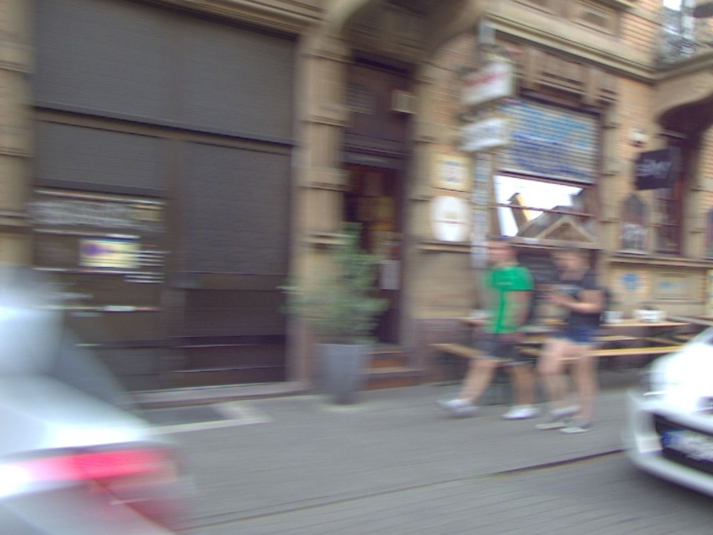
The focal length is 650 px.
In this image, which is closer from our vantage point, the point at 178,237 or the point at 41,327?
the point at 41,327

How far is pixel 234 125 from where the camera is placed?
22.9ft

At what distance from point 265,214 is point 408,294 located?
6.22ft

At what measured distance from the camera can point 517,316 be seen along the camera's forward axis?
19.7ft

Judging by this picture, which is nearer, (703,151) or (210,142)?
(210,142)

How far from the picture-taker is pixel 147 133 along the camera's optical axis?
652 cm

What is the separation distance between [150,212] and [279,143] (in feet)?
4.96

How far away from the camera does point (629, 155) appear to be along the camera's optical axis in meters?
9.63

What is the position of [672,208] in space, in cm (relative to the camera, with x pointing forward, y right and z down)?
(1077, 543, -98)

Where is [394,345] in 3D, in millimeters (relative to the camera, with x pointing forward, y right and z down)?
(7906, 467, 910)

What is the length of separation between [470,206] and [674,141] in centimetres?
478

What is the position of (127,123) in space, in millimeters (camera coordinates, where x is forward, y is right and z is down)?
(6465, -2137, -1296)

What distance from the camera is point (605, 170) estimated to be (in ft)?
31.0

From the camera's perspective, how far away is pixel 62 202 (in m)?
6.20

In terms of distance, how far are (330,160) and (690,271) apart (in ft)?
22.4

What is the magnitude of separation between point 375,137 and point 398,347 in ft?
7.90

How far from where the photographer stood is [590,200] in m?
9.51

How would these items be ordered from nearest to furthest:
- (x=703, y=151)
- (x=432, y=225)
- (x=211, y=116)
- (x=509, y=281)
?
(x=509, y=281) → (x=211, y=116) → (x=432, y=225) → (x=703, y=151)

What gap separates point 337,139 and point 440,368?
2838 mm

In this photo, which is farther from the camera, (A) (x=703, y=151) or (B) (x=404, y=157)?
(A) (x=703, y=151)

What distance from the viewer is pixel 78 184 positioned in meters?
6.23

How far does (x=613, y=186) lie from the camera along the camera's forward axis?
9.56 meters

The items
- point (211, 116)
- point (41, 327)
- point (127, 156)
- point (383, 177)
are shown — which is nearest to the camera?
point (41, 327)
